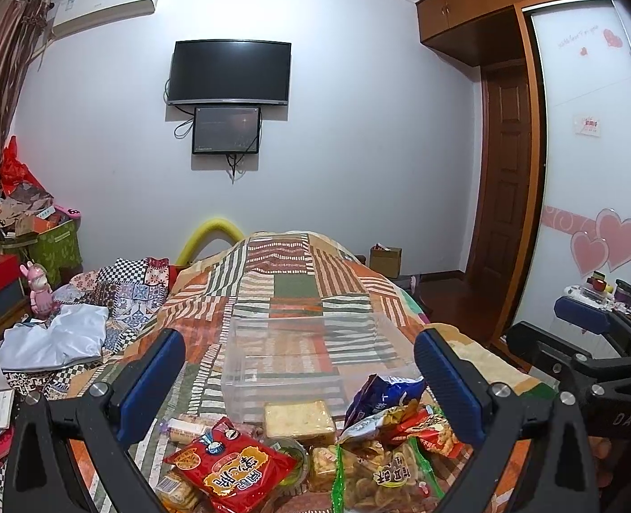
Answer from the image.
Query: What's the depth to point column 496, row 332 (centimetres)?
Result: Close to 131.5 centimetres.
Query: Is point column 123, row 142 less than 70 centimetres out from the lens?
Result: No
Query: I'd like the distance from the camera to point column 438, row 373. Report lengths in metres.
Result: Close to 0.088 metres.
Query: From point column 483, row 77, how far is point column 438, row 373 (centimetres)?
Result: roughly 282.0 centimetres
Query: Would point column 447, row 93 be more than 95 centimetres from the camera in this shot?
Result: Yes
